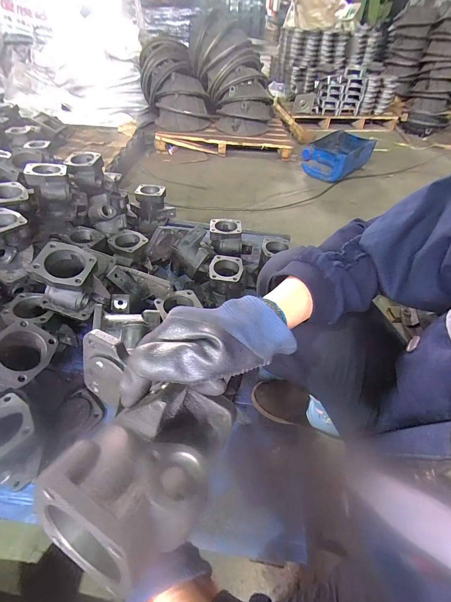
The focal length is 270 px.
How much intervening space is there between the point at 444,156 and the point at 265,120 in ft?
3.753

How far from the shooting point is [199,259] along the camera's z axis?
0.838 metres

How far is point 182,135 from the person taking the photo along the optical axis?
5.951 feet

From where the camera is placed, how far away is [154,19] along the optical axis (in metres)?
2.042

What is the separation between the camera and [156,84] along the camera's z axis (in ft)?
5.924

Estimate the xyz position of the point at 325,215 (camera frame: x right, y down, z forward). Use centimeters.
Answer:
(51.6, -44.0, 141.0)

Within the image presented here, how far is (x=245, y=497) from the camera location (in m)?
0.523

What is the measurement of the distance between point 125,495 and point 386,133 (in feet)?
8.800

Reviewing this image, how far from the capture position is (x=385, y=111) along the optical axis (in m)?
2.038

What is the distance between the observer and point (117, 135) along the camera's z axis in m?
1.704

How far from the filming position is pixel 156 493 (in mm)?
187

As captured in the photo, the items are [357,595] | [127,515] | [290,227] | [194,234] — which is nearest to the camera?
[127,515]

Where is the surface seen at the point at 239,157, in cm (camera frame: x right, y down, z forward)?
(9.5, -95.8, 183.5)

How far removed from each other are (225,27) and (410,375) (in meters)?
2.091

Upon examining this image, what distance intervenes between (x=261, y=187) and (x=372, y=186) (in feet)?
2.174

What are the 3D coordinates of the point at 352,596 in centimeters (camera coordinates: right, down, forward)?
(14.1, 32.7, 30.4)

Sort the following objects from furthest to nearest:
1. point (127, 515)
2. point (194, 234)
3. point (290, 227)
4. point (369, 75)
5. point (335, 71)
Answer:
point (335, 71) > point (369, 75) > point (290, 227) > point (194, 234) > point (127, 515)

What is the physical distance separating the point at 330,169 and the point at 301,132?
0.727 meters

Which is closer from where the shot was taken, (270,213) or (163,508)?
(163,508)

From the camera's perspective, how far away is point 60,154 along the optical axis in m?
1.337

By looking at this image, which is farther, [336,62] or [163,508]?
[336,62]

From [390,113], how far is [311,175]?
1028 millimetres
